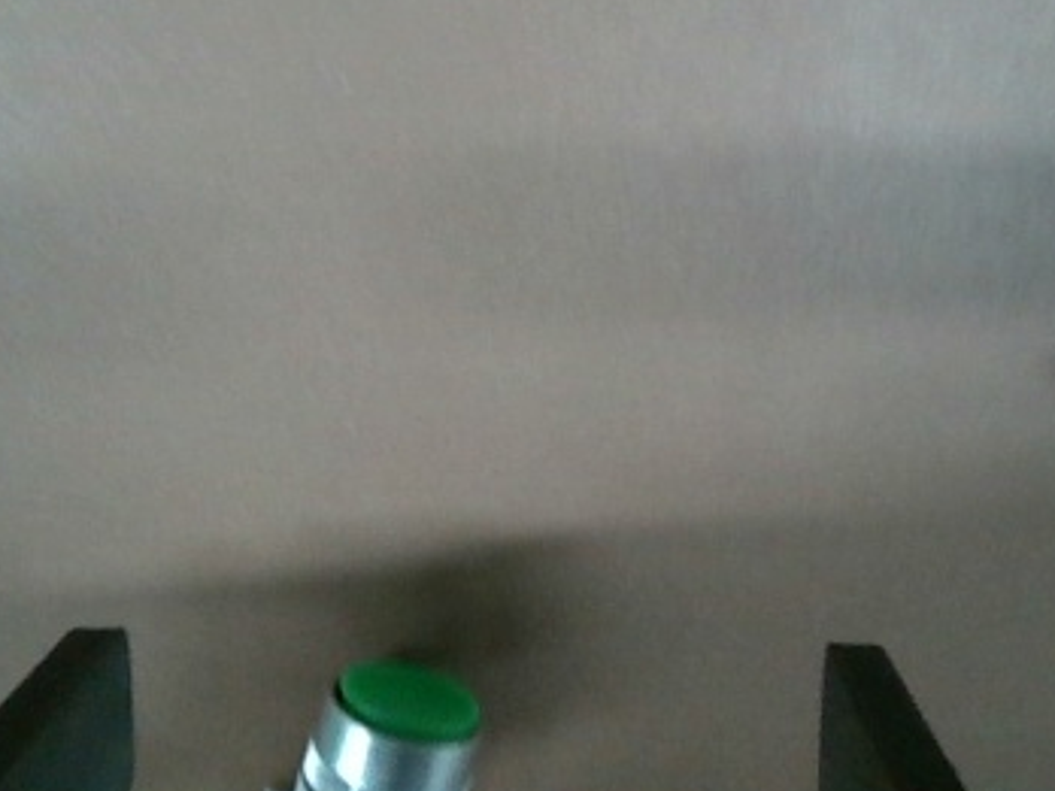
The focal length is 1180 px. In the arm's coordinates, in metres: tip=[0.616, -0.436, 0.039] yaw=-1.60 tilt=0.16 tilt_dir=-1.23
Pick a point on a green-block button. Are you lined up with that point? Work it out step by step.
Green-block button: at (404, 701)
Going straight down, the gripper lands at: (458, 614)
Gap right in the picture ≈ -0.010 m
Gap up in the picture ≈ -0.008 m
Picture right, in the arm's axes = (cos(yaw), sin(yaw)) = (cos(-1.60), sin(-1.60)) = (-0.029, -1.000)
Picture up, in the arm's axes = (-sin(yaw), cos(yaw)) = (1.000, -0.029)
Move = gap right * picture right + gap up * picture up = -0.010 * (-0.029, -1.000) + (-0.008) * (1.000, -0.029) = (-0.008, 0.010) m
Target = tip + move = (0.616, -0.436) + (-0.008, 0.010) = (0.608, -0.426) m
Distance to move = sqrt((-0.008)^2 + 0.010^2) = 0.013 m
Lined up (within 0.02 m)? 0.013 < 0.02, so yes
